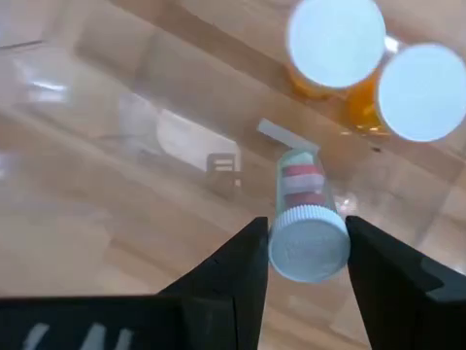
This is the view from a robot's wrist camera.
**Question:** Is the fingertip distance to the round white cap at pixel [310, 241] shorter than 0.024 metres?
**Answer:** Yes.

